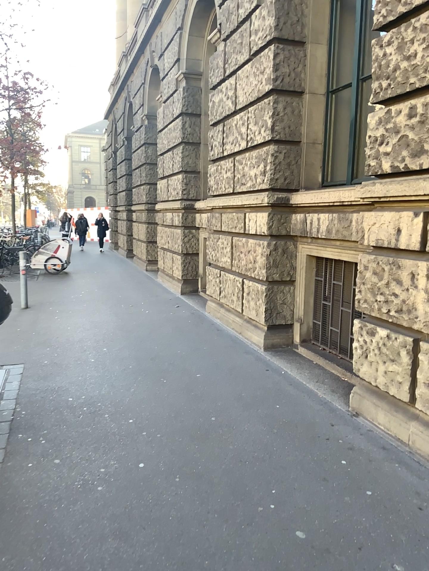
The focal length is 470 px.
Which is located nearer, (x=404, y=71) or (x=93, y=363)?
(x=404, y=71)

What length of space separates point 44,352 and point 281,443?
2904mm

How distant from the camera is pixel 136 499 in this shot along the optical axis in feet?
8.20

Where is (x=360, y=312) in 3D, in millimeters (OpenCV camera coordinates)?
(1131, 256, 3662)

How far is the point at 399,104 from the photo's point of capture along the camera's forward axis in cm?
311

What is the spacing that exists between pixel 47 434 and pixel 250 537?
5.49 ft

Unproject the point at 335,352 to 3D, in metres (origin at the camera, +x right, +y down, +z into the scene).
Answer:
(1.24, 0.75, 4.84)

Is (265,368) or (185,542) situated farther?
(265,368)

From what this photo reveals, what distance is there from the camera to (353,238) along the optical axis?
3.98 meters

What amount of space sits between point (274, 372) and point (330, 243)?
139 centimetres

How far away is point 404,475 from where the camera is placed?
279 centimetres

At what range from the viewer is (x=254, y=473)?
2.79 m

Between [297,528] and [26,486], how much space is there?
1481 mm

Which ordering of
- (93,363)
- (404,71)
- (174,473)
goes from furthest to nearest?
(93,363), (404,71), (174,473)

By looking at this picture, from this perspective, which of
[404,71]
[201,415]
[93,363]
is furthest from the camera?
[93,363]

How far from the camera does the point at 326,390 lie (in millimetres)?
4180

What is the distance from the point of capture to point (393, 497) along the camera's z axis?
101 inches

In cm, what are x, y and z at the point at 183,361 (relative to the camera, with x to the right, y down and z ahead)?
(-32, 86, 495)

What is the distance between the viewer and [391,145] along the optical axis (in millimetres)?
3193

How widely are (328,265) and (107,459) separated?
2.94 meters

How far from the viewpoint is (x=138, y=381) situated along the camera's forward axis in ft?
14.1

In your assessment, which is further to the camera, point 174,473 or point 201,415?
point 201,415

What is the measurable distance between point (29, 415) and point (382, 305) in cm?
273
